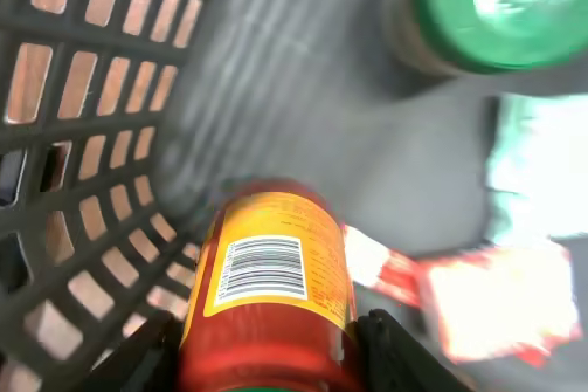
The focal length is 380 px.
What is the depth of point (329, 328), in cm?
8.0
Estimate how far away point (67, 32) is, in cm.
11.8
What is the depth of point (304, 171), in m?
0.23
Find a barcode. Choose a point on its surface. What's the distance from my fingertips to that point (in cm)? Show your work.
Where the fingertips would meet: pixel (267, 332), depth ≈ 9.5 cm
Barcode: pixel (263, 265), depth ≈ 9.2 cm
Ahead = object depth - fingertip depth = 9.2 - 9.5 = -0.3 cm
Right of the fingertips ≈ -0.1 cm
Down from the fingertips ≈ -1.7 cm
Distance = √(ahead² + right² + down²) = √((-0.3)² + (-0.1)² + (-1.7)²) = 1.7 cm
